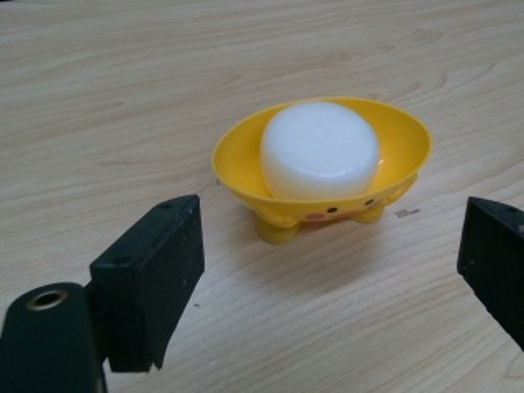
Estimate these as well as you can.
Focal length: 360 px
In the real world, how wide is the white ball seen at (318, 144)? (Unit: meters) Answer in a sentence.
Answer: The real-world width of the white ball seen at (318, 144) is close to 0.062 metres.
What is the distance between the camera and the yellow bowl seen at (402, 131)? (Unit: meters) Answer in a sentence.
Answer: The camera's distance to the yellow bowl seen at (402, 131) comes out to 0.221 metres.
